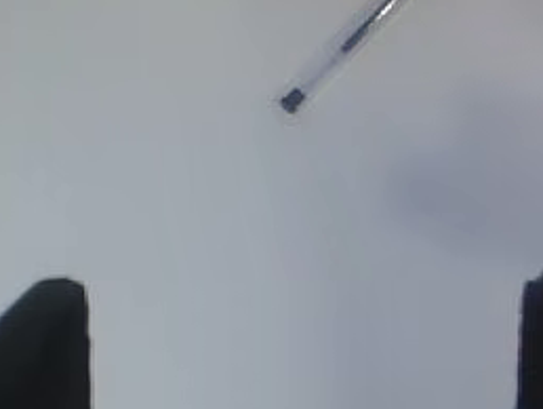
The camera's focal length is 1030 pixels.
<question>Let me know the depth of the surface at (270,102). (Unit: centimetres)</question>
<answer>Depth: 44.8 cm.</answer>
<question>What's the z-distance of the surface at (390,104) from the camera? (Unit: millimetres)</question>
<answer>Looks like 450 mm.</answer>
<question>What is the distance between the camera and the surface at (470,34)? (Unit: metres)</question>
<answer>0.460 m from the camera.</answer>
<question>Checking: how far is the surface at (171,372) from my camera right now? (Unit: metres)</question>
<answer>Approximately 0.417 m.</answer>
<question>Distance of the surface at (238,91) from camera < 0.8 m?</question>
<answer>yes</answer>
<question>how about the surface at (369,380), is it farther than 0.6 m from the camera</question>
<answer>no</answer>
